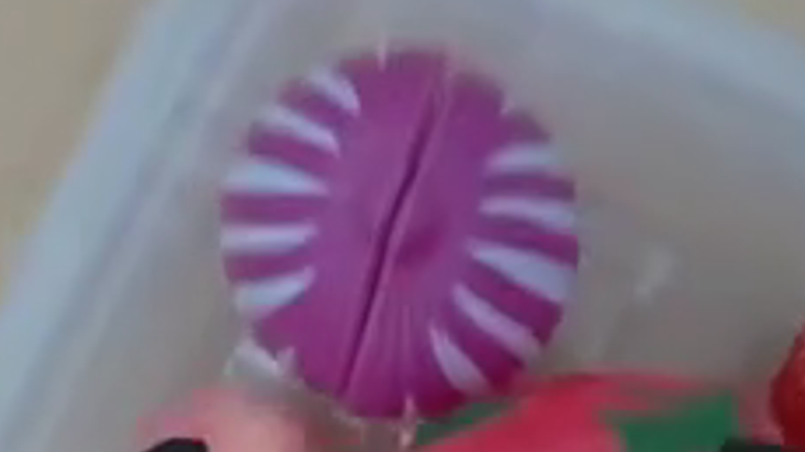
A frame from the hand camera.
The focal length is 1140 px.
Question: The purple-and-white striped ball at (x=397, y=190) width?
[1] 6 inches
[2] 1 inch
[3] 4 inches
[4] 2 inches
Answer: 4

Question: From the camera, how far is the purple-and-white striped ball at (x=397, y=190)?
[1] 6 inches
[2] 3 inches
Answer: 1

